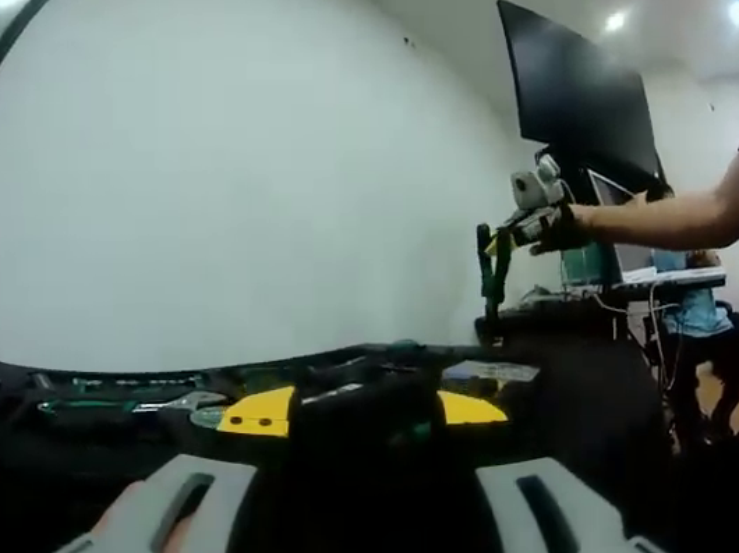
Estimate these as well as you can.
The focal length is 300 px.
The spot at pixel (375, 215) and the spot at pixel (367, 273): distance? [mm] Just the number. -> 197
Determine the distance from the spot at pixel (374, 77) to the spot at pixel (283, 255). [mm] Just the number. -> 864
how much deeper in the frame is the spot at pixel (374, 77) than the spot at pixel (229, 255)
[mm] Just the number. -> 417
